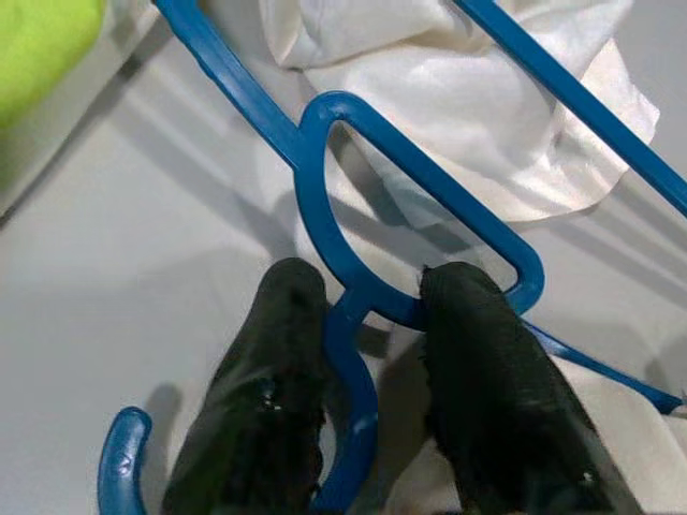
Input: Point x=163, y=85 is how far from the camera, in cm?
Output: 11.9
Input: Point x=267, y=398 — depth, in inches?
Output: 2.4
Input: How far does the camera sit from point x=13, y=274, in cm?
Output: 9.9
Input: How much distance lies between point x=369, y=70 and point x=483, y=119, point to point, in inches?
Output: 1.4
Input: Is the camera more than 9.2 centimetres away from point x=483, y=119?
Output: yes
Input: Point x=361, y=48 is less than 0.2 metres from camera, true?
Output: yes
